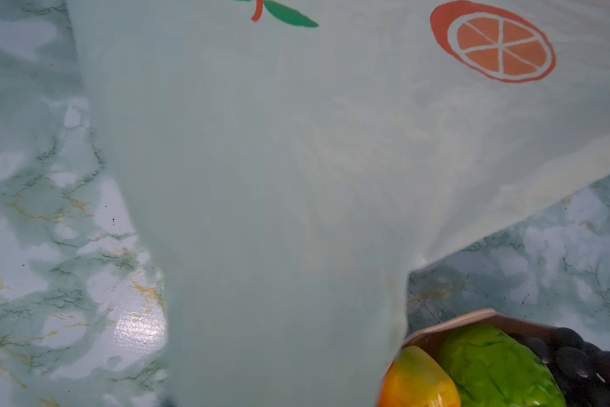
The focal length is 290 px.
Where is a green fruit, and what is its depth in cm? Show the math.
Position in the image: (513, 402)
Edges: (460, 401), (547, 369)
Apparent size = sqrt((547 - 460)**2 + (401 - 369)**2) = 93 px
Physical size ~ 6.0 cm
Distance from the camera = focal length * physical size / apparent size = 290 * 6.0 / 93 = 18.7 cm
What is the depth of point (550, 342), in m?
0.216
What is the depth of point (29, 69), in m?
0.210
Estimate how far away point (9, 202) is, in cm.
20.7
